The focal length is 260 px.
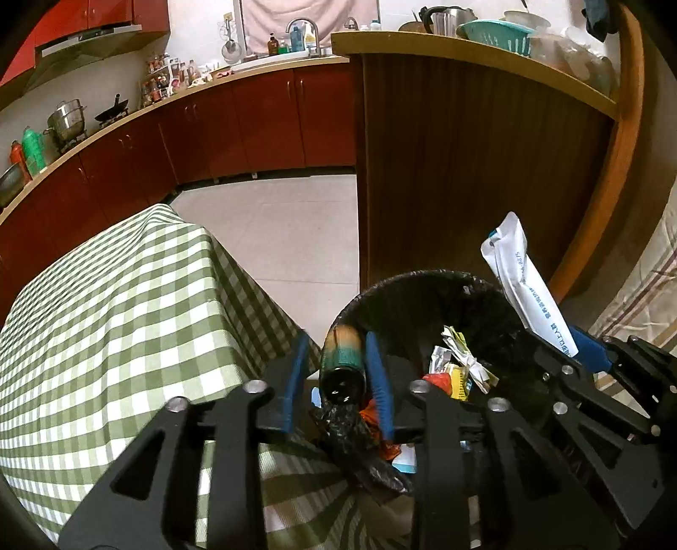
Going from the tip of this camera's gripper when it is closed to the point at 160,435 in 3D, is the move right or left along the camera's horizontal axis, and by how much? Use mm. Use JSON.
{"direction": "left", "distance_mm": 51}

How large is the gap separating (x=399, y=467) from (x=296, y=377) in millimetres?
169

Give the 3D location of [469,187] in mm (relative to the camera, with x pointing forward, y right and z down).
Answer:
(433, 245, -165)

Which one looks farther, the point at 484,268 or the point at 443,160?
the point at 484,268

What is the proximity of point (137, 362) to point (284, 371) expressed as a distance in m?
0.131

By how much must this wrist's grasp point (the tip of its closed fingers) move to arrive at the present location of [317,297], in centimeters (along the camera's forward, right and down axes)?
(80.9, -8.0, 4.7)

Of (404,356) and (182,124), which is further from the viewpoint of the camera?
(182,124)

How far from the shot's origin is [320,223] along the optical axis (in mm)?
1240

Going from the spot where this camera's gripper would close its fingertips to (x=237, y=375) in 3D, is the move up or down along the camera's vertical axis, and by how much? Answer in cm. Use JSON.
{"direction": "down", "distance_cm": 2.3}

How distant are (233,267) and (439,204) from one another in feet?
1.274

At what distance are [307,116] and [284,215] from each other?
2.001ft

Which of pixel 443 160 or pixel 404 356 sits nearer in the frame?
pixel 404 356

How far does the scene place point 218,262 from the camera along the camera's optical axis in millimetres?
259

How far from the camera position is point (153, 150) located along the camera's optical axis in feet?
4.235

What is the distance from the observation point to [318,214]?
129.0cm

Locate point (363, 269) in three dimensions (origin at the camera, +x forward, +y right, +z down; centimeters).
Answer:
(64.5, 5.8, -1.2)

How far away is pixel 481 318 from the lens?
0.258 meters

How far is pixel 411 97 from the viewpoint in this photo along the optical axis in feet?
1.092

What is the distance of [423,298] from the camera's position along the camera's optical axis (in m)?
0.267

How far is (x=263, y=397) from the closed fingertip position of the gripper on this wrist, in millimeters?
63

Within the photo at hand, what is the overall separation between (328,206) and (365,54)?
1.056 m

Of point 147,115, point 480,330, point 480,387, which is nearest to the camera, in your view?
point 480,387

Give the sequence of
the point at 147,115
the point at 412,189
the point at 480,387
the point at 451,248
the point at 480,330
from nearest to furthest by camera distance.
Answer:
the point at 480,387 < the point at 480,330 < the point at 412,189 < the point at 451,248 < the point at 147,115

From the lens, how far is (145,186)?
1.297 meters

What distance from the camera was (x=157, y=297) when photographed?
176 mm

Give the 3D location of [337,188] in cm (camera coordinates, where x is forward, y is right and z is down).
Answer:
(146.1, -1.3, -49.7)

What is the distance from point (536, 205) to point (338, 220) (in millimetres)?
934
